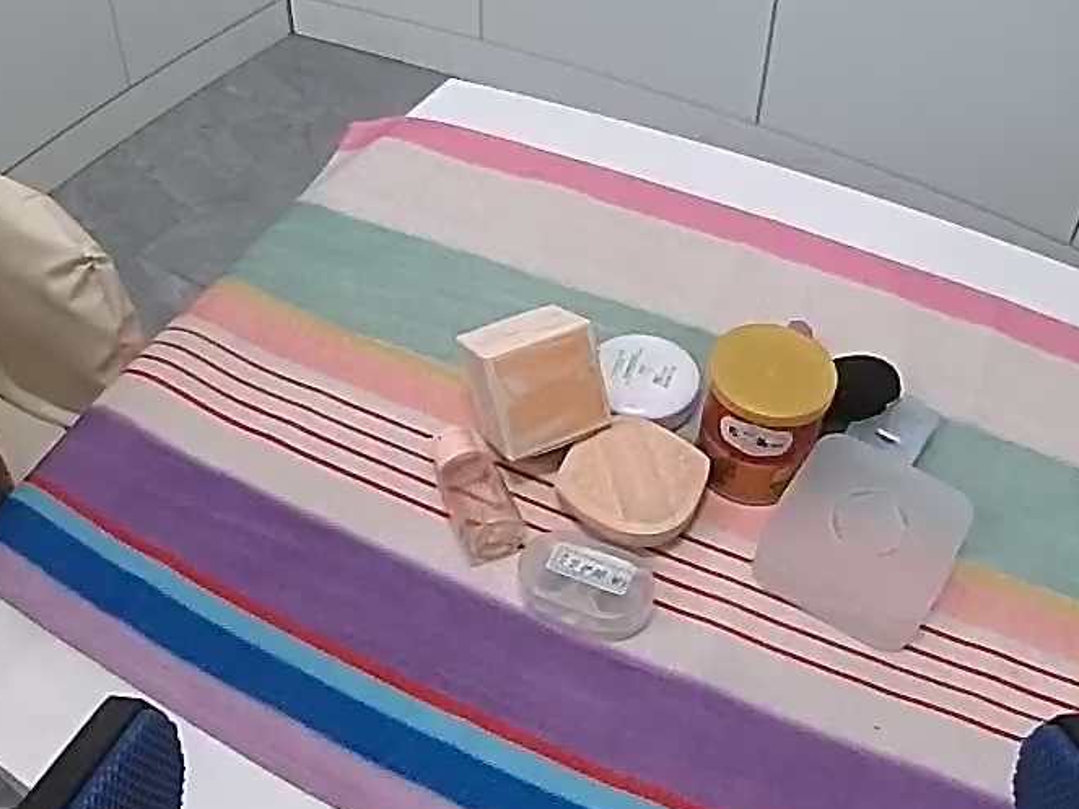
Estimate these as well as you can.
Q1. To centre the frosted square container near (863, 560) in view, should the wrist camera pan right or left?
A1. Right.

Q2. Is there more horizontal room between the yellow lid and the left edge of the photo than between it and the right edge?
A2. Yes.

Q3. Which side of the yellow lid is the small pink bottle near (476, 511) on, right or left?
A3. Left.

